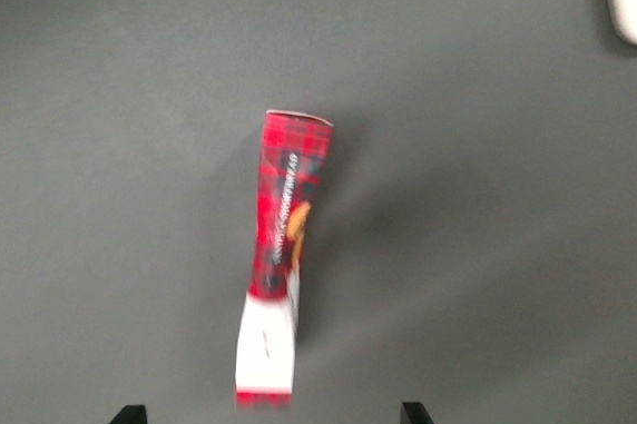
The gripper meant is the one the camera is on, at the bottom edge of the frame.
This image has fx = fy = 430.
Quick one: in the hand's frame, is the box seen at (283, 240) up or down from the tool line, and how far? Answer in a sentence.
The gripper's vertical error to the box seen at (283, 240), expressed in its own frame, is 4.9cm up.
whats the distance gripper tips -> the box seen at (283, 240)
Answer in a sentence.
From the fingertips, the distance to the box seen at (283, 240) comes to 13.4cm.
